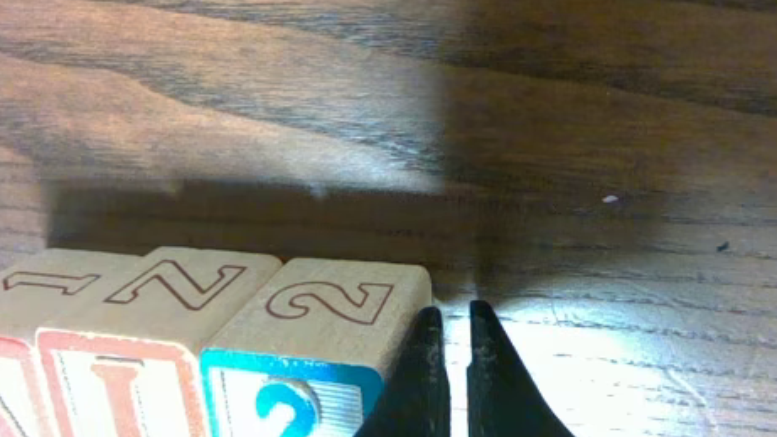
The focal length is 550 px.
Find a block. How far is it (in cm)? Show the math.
Location: (297, 360)
Edges: (201, 359), (391, 356)
Span in the image = sqrt((391 - 201)**2 + (359 - 356)**2) = 190 px
Actual span ~ 2.8 cm
Depth = focal length * actual span / span in the image = 550 * 2.8 / 190 = 8.1 cm
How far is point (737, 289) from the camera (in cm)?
9.2
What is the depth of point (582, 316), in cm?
9.9
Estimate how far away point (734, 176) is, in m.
0.087
